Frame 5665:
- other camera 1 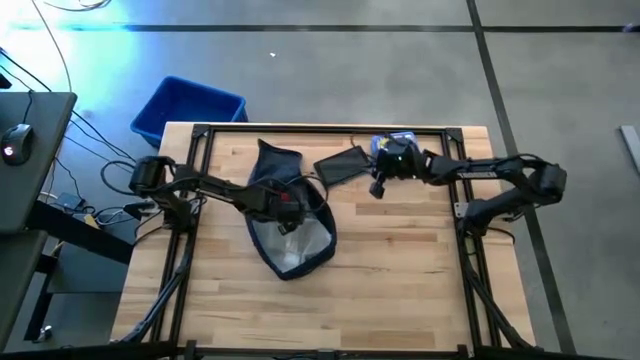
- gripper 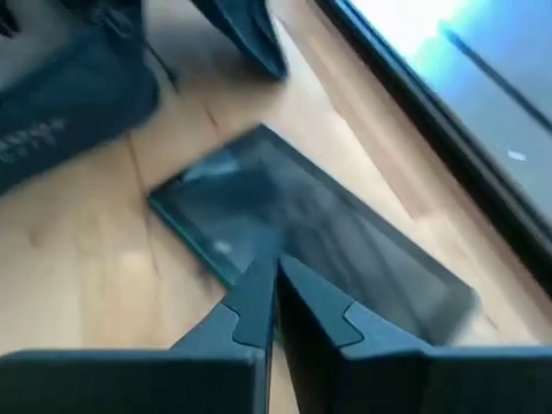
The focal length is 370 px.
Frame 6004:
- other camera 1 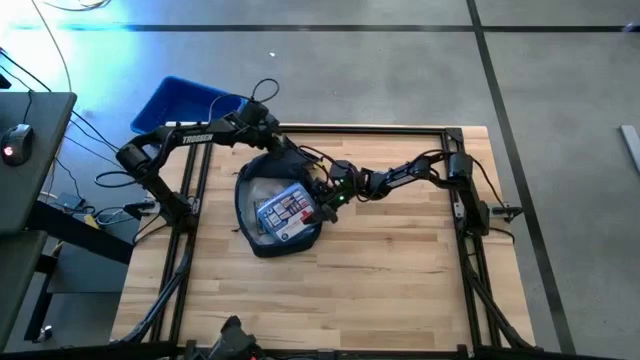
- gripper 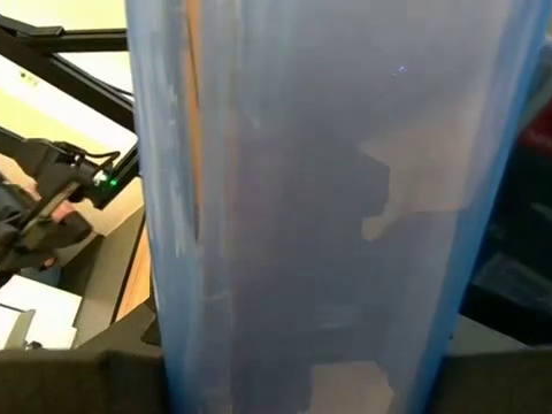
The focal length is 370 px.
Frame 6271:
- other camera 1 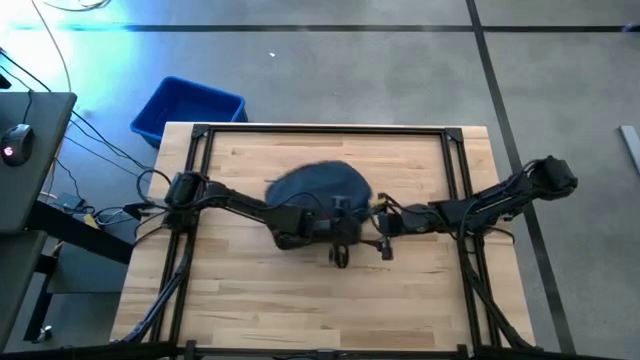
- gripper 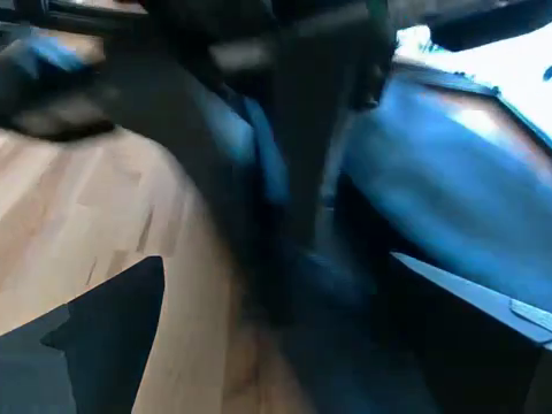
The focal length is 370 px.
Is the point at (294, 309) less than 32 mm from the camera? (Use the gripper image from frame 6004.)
No.
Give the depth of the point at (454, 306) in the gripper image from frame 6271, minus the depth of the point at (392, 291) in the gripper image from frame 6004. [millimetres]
20 mm.
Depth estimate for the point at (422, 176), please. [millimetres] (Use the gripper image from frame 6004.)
56 mm.
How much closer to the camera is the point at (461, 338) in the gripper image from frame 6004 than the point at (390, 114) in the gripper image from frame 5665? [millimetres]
262 mm.
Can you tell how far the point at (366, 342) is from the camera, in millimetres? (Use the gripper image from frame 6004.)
62 mm.
